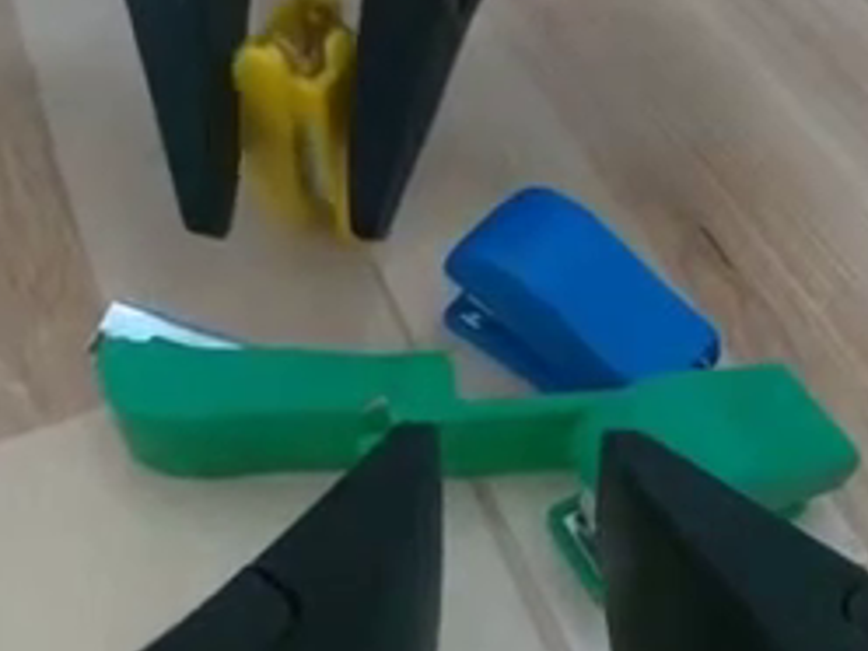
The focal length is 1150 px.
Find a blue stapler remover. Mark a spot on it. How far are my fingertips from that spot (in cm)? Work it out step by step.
Where the fingertips would meet: at (527, 472), depth ~ 10.9 cm
Blue stapler remover: at (565, 309), depth ~ 15.8 cm
Forward = object depth - fingertip depth = 15.8 - 10.9 = 4.9 cm
Right of the fingertips ~ 1.0 cm
Down from the fingertips ~ -1.4 cm
Straight-line distance = sqrt(forward**2 + right**2 + down**2) = sqrt(4.9**2 + 1.0**2 + (-1.4)**2) = 5.2 cm
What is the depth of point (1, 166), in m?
0.202
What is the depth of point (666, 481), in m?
0.091
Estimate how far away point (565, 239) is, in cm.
16.3
